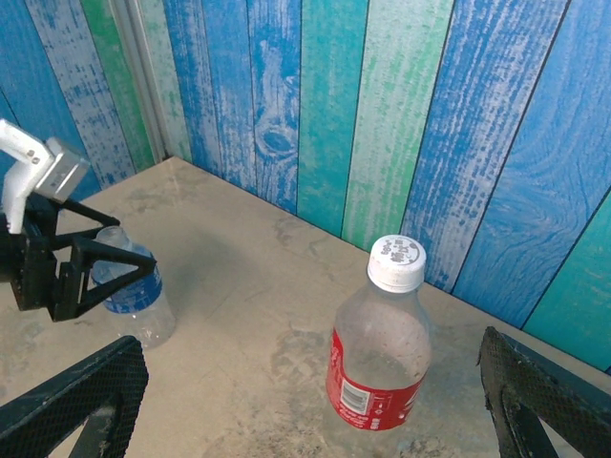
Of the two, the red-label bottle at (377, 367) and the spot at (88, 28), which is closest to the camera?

The red-label bottle at (377, 367)

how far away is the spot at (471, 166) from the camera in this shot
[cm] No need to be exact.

43 cm

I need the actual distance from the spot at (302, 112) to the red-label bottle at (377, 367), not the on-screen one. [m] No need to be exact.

0.41 m

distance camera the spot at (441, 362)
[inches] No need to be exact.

17 in

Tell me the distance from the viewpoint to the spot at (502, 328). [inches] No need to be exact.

18 in

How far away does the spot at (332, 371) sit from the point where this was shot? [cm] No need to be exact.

27 cm

